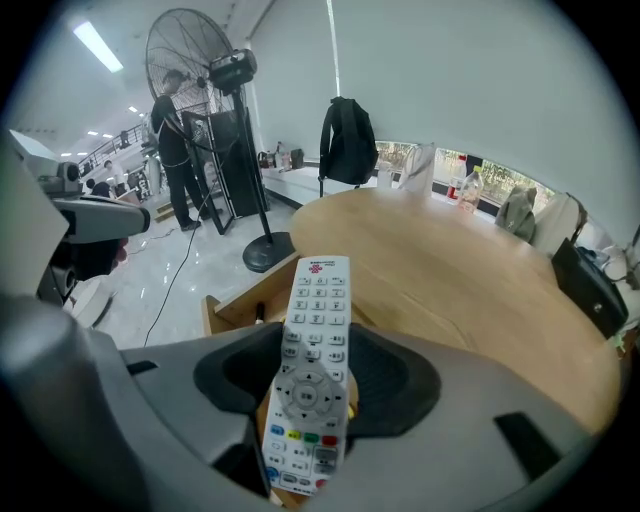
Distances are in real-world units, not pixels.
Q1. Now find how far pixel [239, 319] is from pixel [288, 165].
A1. 1.626 m

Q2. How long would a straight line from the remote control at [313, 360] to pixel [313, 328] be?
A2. 0.022 m

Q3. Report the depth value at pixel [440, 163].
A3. 0.652 m

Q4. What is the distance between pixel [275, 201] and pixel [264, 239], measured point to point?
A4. 0.984 m

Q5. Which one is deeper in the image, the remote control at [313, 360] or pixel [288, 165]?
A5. pixel [288, 165]

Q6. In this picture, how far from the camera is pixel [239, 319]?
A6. 0.293 m

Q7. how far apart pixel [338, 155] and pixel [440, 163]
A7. 0.603 m

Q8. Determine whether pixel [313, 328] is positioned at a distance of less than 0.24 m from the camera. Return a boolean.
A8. true

